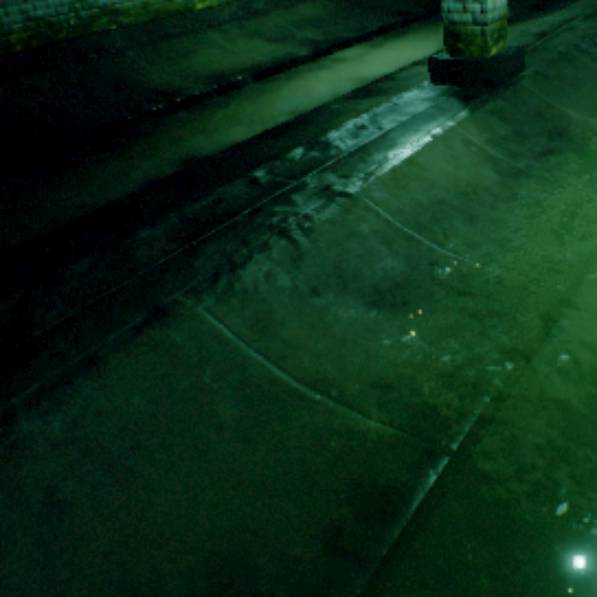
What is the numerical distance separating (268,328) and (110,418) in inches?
29.3

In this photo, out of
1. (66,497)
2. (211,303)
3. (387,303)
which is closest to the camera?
(66,497)

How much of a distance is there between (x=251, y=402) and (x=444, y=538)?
0.92 metres

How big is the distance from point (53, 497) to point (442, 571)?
1293 millimetres

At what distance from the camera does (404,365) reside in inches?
124

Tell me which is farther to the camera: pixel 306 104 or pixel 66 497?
pixel 306 104

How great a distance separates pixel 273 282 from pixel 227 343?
0.42 m

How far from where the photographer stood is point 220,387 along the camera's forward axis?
3.02 meters

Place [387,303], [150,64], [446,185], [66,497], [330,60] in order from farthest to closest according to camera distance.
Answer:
1. [330,60]
2. [150,64]
3. [446,185]
4. [387,303]
5. [66,497]

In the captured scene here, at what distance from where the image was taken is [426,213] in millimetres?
4067

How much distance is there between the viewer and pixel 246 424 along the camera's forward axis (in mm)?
2914

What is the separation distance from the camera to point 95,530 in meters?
2.58

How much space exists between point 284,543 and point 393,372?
2.91 feet

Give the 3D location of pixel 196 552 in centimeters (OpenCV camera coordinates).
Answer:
(-29, 78, 252)

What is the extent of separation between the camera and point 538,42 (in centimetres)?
672

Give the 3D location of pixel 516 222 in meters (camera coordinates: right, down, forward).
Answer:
(1.32, -0.45, 4.07)

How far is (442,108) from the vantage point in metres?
5.17

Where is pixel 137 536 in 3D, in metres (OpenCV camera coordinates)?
(-0.48, 0.74, 2.57)

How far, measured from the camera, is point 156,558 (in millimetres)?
2510

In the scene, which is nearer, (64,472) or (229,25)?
(64,472)

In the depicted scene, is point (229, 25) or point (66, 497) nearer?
point (66, 497)

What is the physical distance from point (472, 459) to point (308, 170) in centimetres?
224

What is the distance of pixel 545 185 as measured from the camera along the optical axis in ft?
14.6
